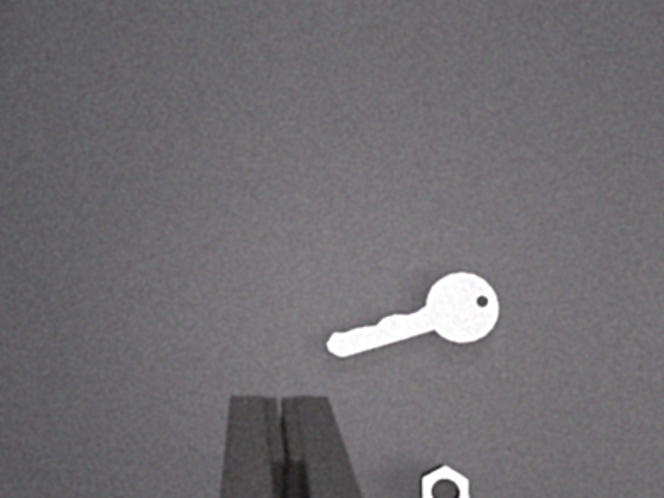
Estimate the real-world distance between the spot at pixel <129, 497> and the key at <439, 314>. Answer in millimetres.
Answer:
116 millimetres
Taking depth into account, what's the distance between the spot at pixel <283, 315> and the spot at pixel <368, 78>? Answer in millimetres.
Answer:
82 millimetres
How far away does the spot at pixel <520, 324> sit from the point where this was shot? Answer in millimetres.
Answer:
239 millimetres
The spot at pixel <2, 149> — depth? Answer in millimetres.
Answer:
246 millimetres
